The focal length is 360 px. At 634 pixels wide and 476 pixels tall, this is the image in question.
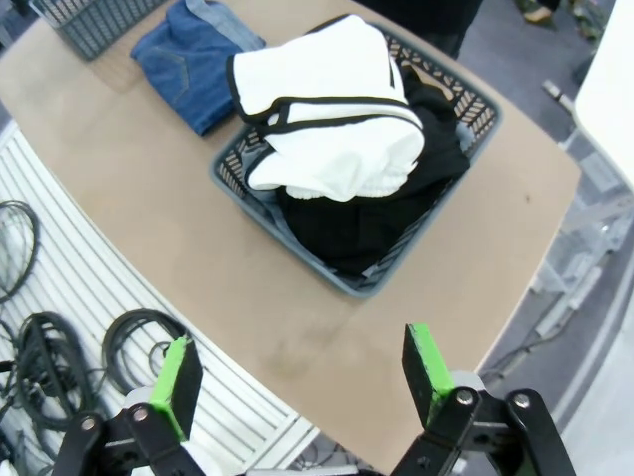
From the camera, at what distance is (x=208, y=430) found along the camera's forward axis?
1.817ft

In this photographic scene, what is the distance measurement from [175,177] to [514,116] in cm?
55.9

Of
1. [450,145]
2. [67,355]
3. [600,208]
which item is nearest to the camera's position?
[450,145]

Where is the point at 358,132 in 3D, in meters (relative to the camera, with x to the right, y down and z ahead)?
(0.037, -0.094, 0.314)

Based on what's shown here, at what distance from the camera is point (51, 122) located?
526mm

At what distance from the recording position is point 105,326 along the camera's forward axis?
589 mm

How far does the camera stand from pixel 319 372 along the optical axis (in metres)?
0.446

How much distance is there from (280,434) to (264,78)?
0.542m

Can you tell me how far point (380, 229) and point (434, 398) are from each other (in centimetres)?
30.1

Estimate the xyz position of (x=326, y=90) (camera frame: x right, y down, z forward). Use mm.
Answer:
(9, -142, 331)

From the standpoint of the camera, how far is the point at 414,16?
26.31 inches

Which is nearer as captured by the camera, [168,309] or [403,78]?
[403,78]

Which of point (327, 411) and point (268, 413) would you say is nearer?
point (327, 411)

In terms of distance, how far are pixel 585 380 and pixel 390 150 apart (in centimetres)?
165.2

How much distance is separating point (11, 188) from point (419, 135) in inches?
35.15

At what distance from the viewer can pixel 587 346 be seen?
4.284 feet

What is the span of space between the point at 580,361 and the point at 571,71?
1.661 metres

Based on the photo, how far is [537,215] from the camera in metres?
0.499

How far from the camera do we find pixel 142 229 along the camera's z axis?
484mm

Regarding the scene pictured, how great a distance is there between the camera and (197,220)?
19.19 inches

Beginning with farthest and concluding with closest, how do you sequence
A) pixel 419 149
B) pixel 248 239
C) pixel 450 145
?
1. pixel 248 239
2. pixel 450 145
3. pixel 419 149

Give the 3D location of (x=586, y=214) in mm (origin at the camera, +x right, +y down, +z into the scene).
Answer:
(771, -72, 840)
